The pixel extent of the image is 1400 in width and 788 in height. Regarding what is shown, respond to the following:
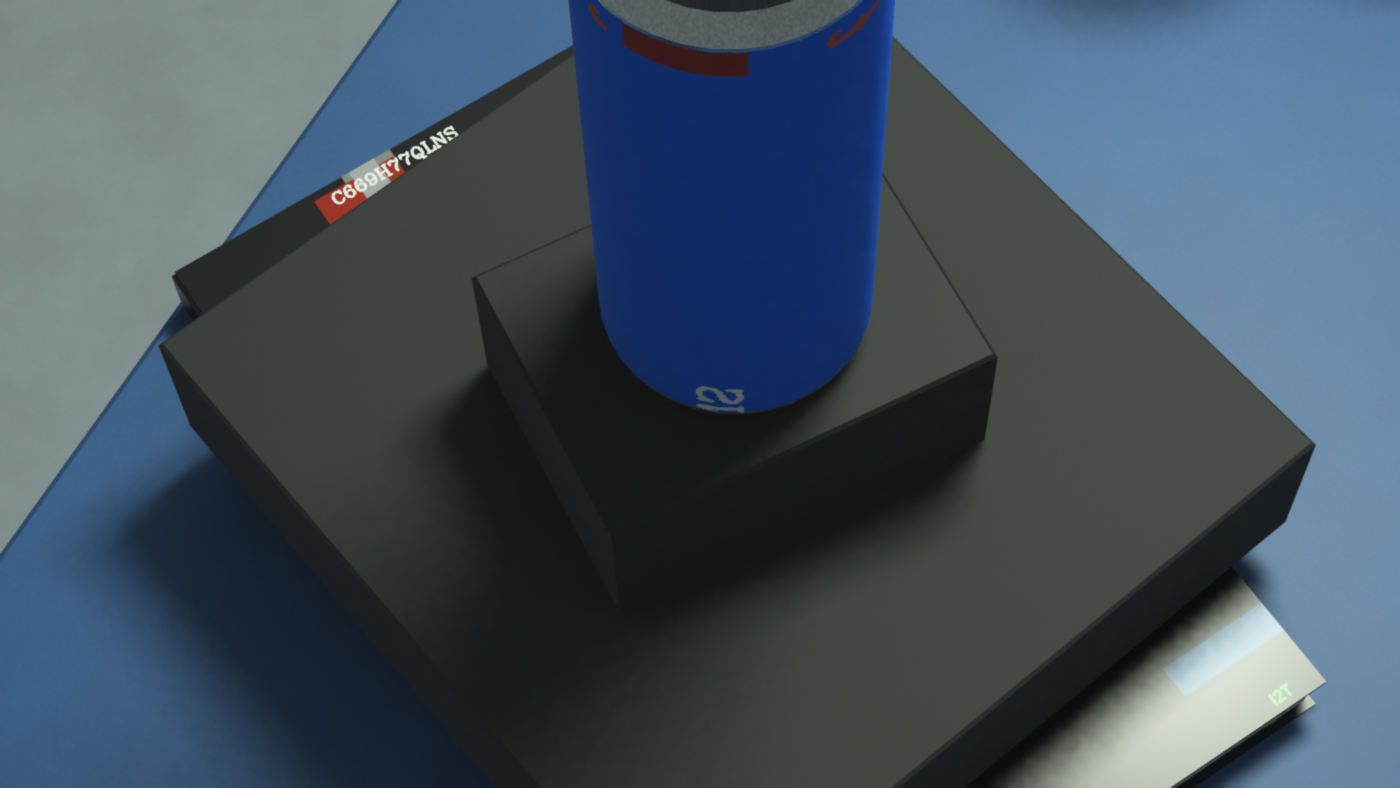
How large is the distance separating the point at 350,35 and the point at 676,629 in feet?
3.275

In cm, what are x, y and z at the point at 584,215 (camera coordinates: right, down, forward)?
(-2.5, -3.8, 62.8)

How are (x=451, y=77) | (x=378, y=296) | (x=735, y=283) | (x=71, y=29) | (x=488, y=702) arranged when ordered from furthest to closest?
1. (x=71, y=29)
2. (x=451, y=77)
3. (x=378, y=296)
4. (x=488, y=702)
5. (x=735, y=283)

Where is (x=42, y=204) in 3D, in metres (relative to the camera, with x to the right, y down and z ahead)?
(-0.335, -0.096, 1.497)

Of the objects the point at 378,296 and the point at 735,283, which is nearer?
the point at 735,283

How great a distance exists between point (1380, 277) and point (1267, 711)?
119 millimetres

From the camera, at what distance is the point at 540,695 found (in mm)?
580

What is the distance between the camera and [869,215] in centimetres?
52.1

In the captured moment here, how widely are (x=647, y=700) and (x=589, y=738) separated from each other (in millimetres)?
14

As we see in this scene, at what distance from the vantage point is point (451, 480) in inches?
23.66

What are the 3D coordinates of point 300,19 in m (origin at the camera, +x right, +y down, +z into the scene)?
(-0.210, -0.197, 1.544)

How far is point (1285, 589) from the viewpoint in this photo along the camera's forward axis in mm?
646

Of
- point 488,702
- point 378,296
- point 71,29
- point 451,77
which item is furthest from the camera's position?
point 71,29

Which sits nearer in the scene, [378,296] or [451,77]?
[378,296]

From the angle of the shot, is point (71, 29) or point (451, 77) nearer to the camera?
point (451, 77)

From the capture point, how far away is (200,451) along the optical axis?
66.6cm

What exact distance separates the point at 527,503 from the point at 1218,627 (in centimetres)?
15.1

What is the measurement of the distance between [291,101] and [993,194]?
37.03 inches

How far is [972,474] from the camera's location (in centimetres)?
59.9

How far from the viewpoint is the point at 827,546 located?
0.593 m

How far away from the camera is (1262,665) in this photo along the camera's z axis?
623mm

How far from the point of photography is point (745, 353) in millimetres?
536

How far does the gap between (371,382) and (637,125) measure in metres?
0.154
